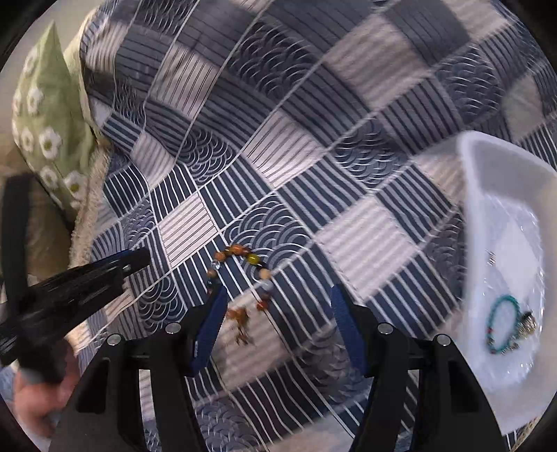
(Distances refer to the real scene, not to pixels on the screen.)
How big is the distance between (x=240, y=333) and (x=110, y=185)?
1.006 feet

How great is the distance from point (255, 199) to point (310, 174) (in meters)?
0.068

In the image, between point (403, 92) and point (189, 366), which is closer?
point (189, 366)

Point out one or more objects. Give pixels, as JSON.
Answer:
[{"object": "white plastic tray", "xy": [487, 194]}, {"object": "turquoise bead bracelet", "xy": [501, 323]}]

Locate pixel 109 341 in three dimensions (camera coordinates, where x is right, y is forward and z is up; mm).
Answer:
(-65, 56, -43)

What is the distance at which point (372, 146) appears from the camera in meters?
0.208

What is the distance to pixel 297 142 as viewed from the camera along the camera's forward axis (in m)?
0.232

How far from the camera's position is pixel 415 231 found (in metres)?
0.181

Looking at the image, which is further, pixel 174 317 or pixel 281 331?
pixel 174 317

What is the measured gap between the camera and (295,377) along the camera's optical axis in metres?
0.157

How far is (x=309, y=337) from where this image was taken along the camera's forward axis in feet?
0.558

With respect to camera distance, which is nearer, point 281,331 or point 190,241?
point 281,331

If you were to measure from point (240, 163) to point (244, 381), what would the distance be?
251 millimetres

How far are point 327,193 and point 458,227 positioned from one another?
15.5 cm

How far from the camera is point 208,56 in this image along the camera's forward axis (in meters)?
0.159

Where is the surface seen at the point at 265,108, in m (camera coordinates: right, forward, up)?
(-0.013, 0.207, 0.135)

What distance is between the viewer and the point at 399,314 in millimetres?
158

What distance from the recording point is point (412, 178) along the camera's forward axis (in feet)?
0.657
